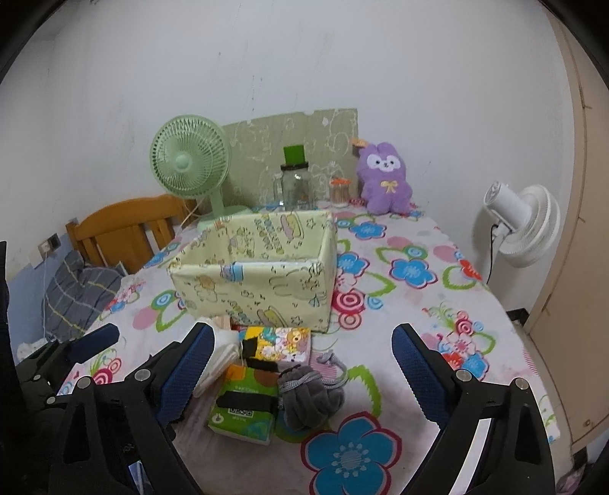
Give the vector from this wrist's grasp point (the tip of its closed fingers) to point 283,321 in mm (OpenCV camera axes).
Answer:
(-24, 35, 144)

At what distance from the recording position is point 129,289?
0.399 m

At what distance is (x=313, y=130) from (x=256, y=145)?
0.179m

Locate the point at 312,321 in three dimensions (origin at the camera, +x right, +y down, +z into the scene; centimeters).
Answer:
(1.1, 7.0, 26.5)

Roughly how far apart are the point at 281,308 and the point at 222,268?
0.265 feet

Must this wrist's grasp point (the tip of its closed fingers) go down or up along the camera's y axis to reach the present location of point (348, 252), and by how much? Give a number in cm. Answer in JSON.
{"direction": "up", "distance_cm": 5.2}

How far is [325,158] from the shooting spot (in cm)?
65.3

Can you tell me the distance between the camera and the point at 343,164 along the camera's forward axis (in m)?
0.657

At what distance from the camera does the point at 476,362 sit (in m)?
0.192

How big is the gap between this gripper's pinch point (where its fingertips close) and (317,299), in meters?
0.119

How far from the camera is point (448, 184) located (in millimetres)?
640

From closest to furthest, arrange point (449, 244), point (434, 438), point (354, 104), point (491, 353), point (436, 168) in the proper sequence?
point (434, 438) < point (491, 353) < point (449, 244) < point (354, 104) < point (436, 168)

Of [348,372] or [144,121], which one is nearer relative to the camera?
[348,372]

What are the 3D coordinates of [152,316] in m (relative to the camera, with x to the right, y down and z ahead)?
(-0.252, 0.094, 0.329)

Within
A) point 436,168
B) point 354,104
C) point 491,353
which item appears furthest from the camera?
point 436,168

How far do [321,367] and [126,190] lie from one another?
983 mm

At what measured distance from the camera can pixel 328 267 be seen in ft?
0.884

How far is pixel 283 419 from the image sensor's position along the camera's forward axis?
18.3 cm

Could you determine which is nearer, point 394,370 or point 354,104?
point 394,370

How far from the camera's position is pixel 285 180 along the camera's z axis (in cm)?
56.8

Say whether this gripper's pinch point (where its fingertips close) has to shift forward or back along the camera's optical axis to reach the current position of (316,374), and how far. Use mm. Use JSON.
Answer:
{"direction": "forward", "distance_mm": 64}

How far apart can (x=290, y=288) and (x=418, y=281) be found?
0.683 ft

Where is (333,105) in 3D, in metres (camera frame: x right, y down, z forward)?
(0.089, -0.447, 0.565)

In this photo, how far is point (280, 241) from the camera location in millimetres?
383

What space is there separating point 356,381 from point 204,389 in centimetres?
15.3

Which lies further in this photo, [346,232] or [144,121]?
[144,121]

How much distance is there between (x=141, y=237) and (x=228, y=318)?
0.812 metres
